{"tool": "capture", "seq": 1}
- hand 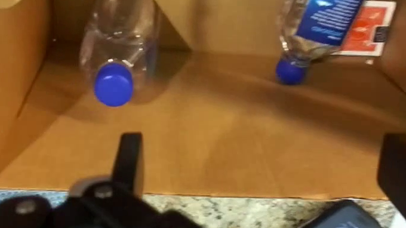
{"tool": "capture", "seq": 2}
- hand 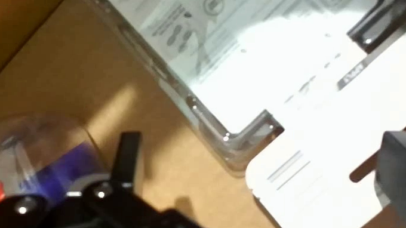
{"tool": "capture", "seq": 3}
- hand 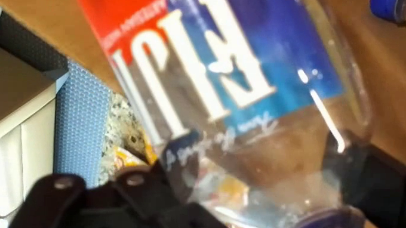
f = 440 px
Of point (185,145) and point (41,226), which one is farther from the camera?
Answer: Point (185,145) is the more distant one.
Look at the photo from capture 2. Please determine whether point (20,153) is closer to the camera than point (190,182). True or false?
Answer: true
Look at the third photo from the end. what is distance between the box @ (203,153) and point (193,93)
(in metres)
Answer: 0.107m or so.
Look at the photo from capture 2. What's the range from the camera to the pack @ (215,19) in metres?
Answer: Estimated at 0.193m.
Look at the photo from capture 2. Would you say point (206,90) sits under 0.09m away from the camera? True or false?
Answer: false
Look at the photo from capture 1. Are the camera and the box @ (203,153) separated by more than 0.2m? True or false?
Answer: true
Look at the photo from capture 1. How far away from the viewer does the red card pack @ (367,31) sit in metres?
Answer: That's 0.491m.
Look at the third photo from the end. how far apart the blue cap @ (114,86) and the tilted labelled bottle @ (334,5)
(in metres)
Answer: I'd say 0.211m.
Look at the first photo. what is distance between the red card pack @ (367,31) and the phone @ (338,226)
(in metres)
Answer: About 0.225m.
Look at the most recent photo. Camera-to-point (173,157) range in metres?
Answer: Roughly 0.126m from the viewpoint.
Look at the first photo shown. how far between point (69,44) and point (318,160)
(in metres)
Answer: That's roughly 0.308m.
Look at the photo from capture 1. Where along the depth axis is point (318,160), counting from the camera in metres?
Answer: Its depth is about 0.331m.
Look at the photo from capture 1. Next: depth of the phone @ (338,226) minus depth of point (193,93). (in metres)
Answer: Something like 0.098m.
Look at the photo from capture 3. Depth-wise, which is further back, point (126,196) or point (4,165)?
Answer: The more distant is point (4,165).
